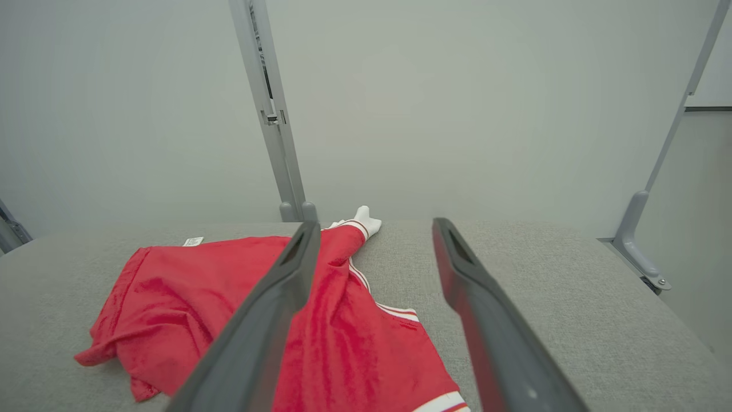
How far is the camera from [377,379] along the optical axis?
0.232m

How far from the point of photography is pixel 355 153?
0.752 m

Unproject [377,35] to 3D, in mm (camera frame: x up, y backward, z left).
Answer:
(373, -613, -25)

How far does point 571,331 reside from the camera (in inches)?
11.00

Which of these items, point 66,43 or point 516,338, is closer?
point 516,338

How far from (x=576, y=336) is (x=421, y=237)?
0.712ft

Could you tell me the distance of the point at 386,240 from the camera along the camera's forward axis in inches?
17.01

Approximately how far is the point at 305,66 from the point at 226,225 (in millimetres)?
402

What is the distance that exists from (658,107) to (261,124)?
97.8 centimetres

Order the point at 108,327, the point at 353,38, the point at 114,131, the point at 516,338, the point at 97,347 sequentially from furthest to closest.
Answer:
the point at 114,131, the point at 353,38, the point at 108,327, the point at 97,347, the point at 516,338

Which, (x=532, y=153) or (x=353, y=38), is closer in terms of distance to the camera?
(x=353, y=38)

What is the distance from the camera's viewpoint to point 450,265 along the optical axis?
8.7 centimetres

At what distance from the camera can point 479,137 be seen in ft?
2.324

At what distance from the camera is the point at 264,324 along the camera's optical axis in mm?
69

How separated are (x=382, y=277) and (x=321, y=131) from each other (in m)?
0.485

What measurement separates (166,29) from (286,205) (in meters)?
0.514

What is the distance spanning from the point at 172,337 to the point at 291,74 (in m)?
0.591

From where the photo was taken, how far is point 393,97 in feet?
2.212

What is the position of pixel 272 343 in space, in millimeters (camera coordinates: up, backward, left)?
(-34, -68, 23)

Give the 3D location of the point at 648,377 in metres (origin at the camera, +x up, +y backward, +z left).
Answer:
(-0.153, -0.235, -0.251)

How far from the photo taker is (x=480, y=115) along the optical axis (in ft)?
2.235

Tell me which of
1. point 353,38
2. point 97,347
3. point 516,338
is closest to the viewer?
point 516,338

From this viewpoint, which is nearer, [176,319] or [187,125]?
[176,319]
